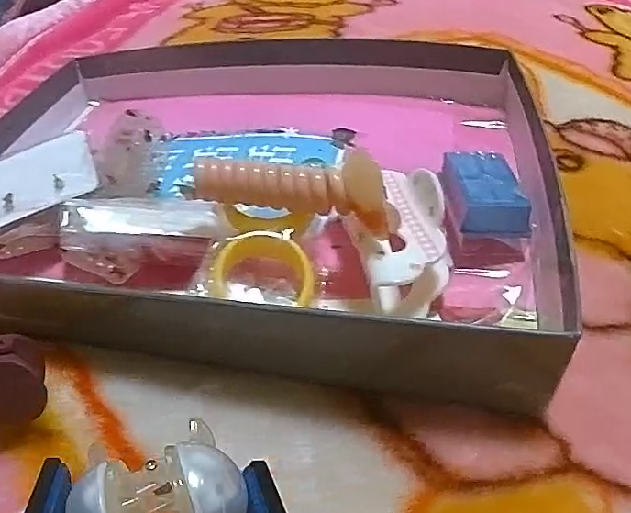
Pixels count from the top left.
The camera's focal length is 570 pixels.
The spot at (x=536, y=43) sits 0.422 m from the camera.
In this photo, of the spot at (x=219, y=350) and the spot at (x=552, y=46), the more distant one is the spot at (x=552, y=46).
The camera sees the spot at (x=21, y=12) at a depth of 0.525 m.
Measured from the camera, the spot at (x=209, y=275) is 0.202 m away.
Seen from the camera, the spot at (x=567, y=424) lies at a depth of 0.178 m.
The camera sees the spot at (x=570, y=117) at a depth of 0.331 m.
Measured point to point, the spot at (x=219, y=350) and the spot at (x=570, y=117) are 0.276 m apart.
